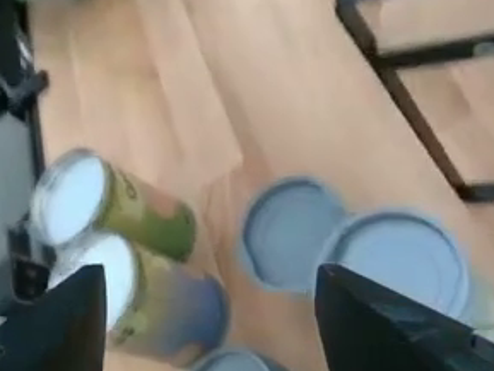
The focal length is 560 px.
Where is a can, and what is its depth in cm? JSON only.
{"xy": [89, 197], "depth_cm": 34.4}
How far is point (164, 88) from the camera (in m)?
0.490
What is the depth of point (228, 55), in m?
0.456
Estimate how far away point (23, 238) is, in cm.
48.6
